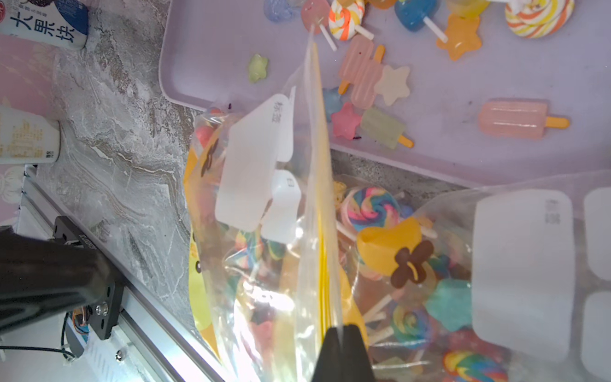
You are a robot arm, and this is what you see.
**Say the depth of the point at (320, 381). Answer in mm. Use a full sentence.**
Along the camera's viewing axis, the point at (320, 381) is 75 mm out.

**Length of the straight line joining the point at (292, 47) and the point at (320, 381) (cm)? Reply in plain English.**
Straight-line distance, the point at (292, 47) to the point at (320, 381): 20.0 cm.

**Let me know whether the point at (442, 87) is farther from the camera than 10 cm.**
Yes

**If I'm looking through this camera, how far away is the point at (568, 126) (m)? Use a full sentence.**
From the viewpoint of this photo, the point at (568, 126) is 0.121 m away.

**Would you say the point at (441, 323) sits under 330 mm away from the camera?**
Yes

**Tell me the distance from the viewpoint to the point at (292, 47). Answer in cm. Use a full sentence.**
Along the camera's viewing axis, the point at (292, 47) is 22.0 cm out.

